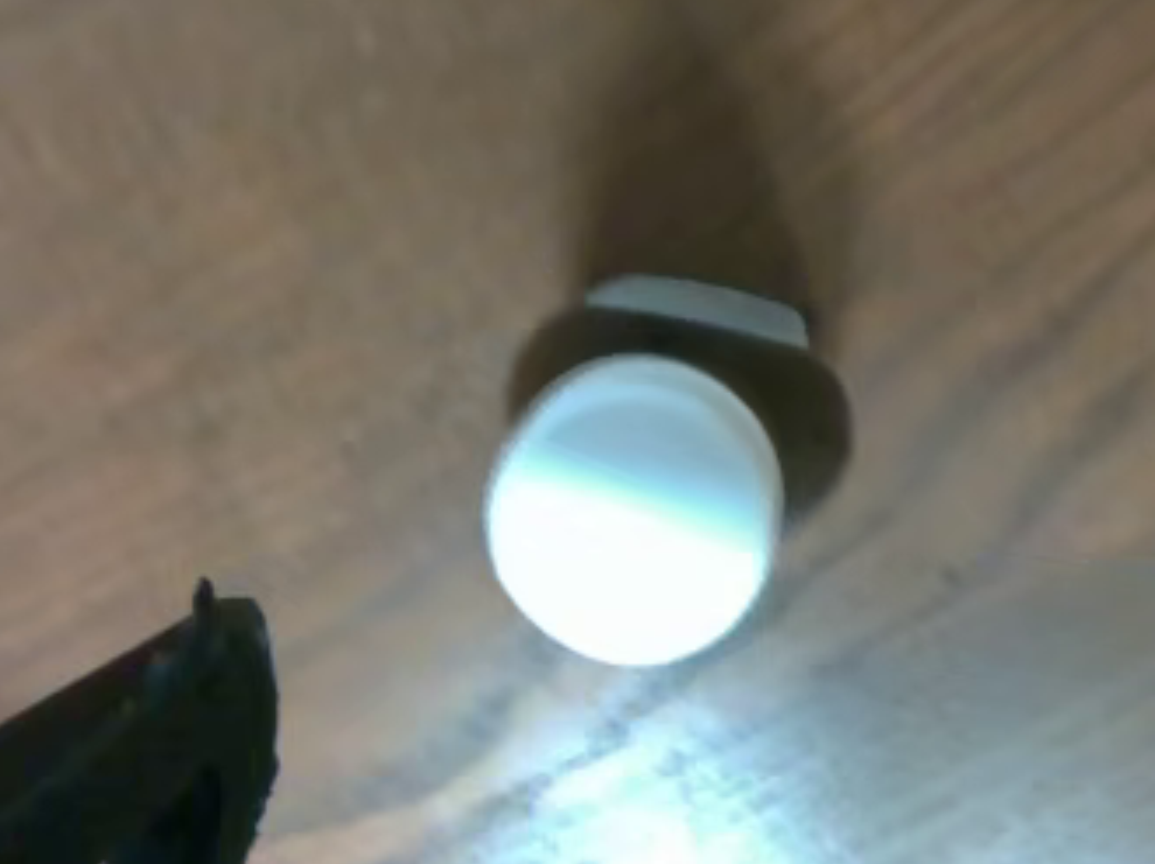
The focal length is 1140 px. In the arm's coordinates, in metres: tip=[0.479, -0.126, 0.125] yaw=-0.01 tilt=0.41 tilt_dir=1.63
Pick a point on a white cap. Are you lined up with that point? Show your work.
White cap: at (638, 477)
Going straight down, the gripper lands at: (750, 600)
Gap right in the image ≈ -0.012 m
Gap up in the image ≈ 0.013 m
Image right, in the arm's axes = (cos(yaw), sin(yaw)) = (cos(-0.01), sin(-0.01)) = (1.000, -0.010)
Image up, in the arm's axes = (-sin(yaw), cos(yaw)) = (0.010, 1.000)
Move = gap right × image right + gap up × image up = -0.012 × (1.000, -0.010) + 0.013 × (0.010, 1.000) = (-0.012, 0.013) m
New position = tip + move = (0.479, -0.126) + (-0.012, 0.013) = (0.467, -0.113) m
Distance to move = √((-0.012)² + 0.013²) = 0.018 m
Lined up (within 0.02 m)? 0.018 < 0.02, so yes
